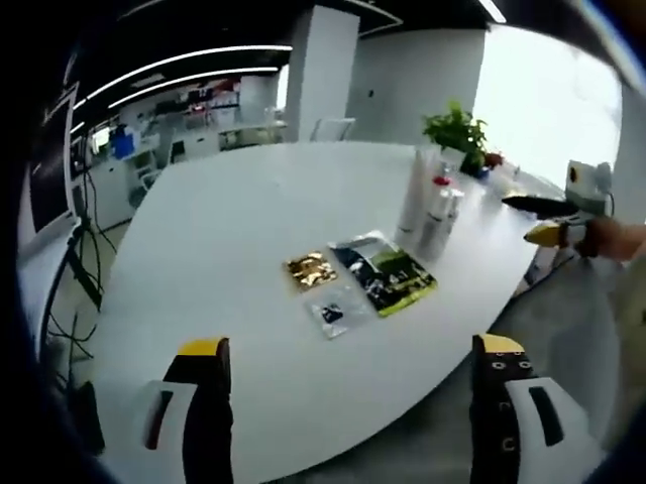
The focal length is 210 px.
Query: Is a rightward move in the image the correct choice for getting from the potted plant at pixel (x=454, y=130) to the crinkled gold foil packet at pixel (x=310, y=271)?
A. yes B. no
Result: B.
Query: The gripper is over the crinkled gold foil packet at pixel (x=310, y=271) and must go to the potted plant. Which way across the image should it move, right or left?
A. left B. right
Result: B.
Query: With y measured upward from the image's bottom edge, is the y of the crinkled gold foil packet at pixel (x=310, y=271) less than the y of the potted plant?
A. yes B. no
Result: A.
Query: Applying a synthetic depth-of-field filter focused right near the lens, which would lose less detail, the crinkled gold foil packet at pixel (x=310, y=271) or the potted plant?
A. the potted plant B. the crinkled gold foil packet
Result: B.
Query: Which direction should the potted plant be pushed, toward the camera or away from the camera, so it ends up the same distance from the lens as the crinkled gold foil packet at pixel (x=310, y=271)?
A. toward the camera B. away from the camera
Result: A.
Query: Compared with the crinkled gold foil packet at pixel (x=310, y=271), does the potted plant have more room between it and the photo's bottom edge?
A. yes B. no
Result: A.
